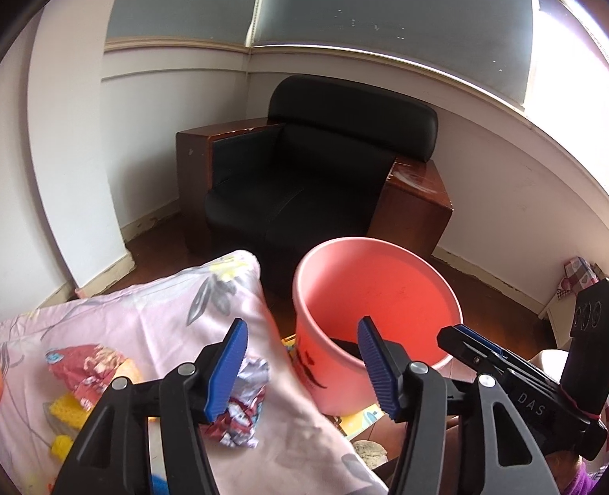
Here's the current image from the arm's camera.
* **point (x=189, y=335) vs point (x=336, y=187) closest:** point (x=189, y=335)
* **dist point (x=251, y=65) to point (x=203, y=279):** 1.49 m
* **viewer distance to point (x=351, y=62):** 0.95 m
